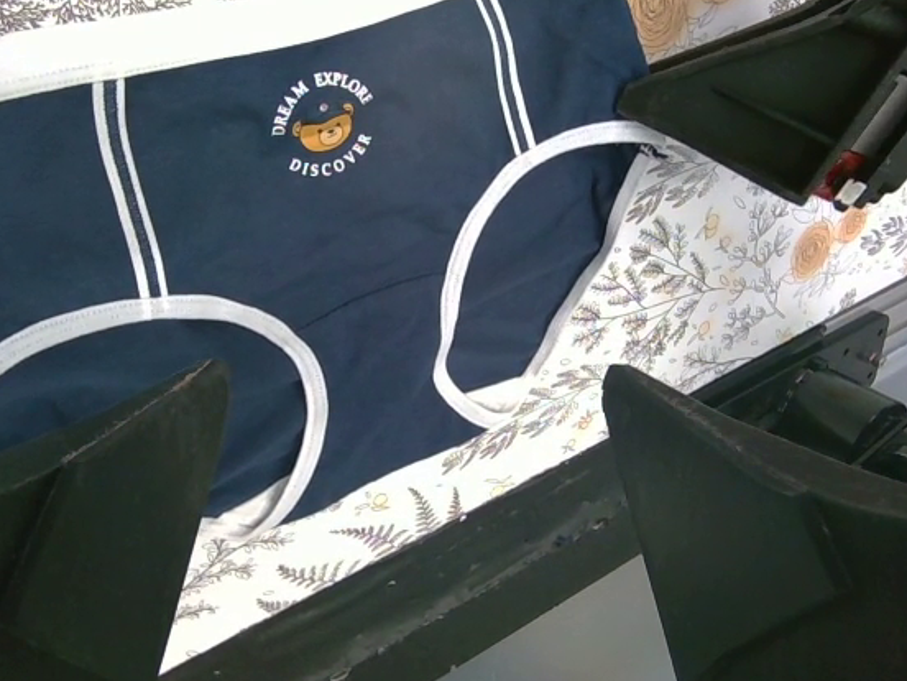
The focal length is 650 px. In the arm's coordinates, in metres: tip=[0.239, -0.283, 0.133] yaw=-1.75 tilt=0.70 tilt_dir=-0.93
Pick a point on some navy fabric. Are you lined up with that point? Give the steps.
Navy fabric: at (314, 175)
Where the gripper would land if lowered vertically: (271, 252)
Error right in the image ≈ 0.019 m
Error up in the image ≈ 0.026 m
Image right, in the arm's axes = (cos(yaw), sin(yaw)) = (cos(-1.75), sin(-1.75)) = (-0.178, -0.984)
Image up, in the arm's axes = (-sin(yaw), cos(yaw)) = (0.984, -0.178)
Move = error right × image right + error up × image up = 0.019 × (-0.178, -0.984) + 0.026 × (0.984, -0.178) = (0.022, -0.023) m
New position = tip + move = (0.239, -0.283) + (0.022, -0.023) = (0.261, -0.306) m
Distance to move = √(0.022² + (-0.023)²) = 0.032 m
Lined up (within 0.02 m)? 0.032 ≥ 0.02, so no
